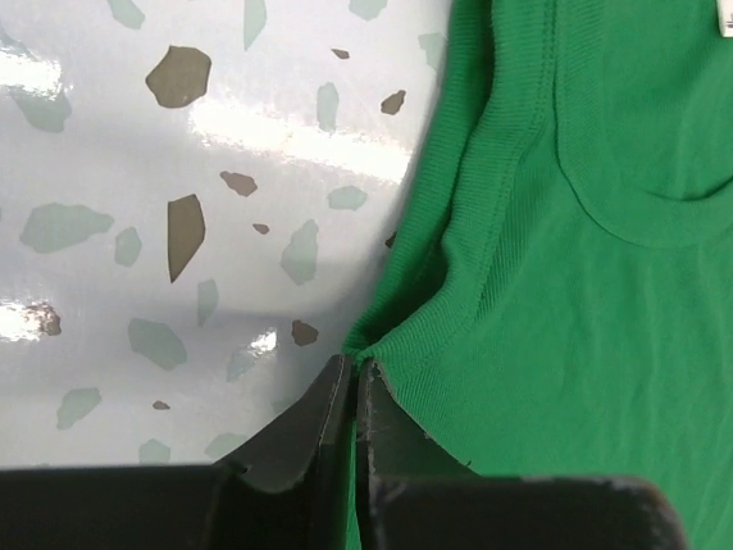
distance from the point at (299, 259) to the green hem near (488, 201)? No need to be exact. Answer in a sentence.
The green hem near (488, 201) lies at a distance from the point at (299, 259) of about 74 millimetres.
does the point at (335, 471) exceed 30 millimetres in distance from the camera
Yes.
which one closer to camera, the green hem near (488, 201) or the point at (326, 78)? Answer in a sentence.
Measured from the camera, the closer of the green hem near (488, 201) and the point at (326, 78) is the point at (326, 78).
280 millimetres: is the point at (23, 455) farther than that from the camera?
No.
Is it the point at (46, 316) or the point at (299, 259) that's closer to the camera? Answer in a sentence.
Looking at the point at (46, 316) and the point at (299, 259), what sits nearer the lens is the point at (46, 316).
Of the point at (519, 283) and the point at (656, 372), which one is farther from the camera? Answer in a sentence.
Out of the point at (656, 372) and the point at (519, 283), the one further from the camera is the point at (656, 372).
